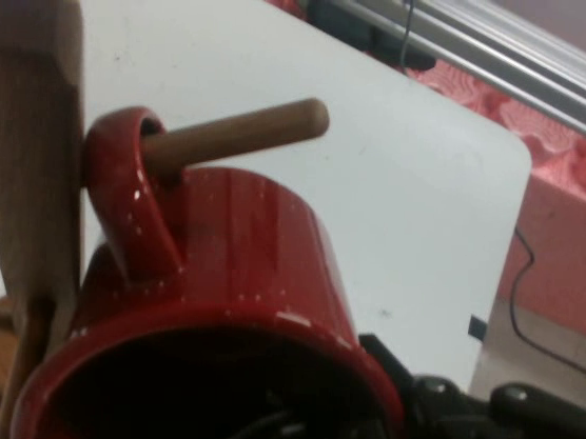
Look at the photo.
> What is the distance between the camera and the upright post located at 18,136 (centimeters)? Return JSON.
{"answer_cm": 13.3}
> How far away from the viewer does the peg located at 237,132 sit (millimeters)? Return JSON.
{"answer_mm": 151}
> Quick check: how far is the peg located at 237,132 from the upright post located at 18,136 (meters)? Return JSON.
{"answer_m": 0.049}
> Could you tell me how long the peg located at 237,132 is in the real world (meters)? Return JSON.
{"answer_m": 0.046}
